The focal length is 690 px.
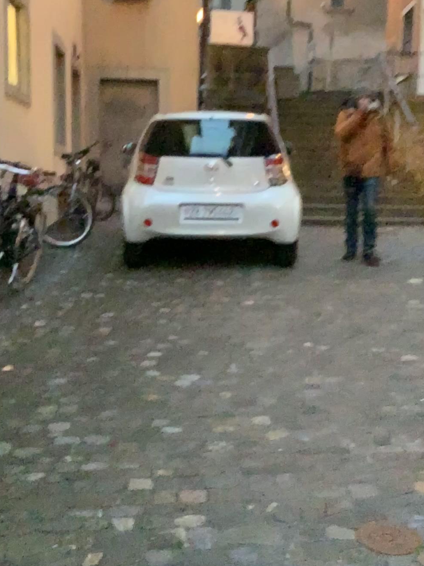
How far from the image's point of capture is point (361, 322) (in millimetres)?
4579

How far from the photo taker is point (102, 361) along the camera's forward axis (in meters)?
3.84

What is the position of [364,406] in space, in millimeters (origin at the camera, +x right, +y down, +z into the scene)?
(701, 567, 3195)

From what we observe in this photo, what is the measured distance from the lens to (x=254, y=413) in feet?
10.3

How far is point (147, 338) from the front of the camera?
4.24 metres

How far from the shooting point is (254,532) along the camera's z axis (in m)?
2.20

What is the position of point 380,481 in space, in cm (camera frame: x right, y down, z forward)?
(61, 71, 252)

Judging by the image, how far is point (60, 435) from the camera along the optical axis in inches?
114

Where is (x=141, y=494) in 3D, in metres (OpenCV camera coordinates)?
(-0.25, 0.74, 2.44)

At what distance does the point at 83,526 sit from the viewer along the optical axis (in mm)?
2238

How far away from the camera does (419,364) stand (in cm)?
377

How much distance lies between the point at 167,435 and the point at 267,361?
1.07 metres

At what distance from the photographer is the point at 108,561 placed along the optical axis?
2051mm
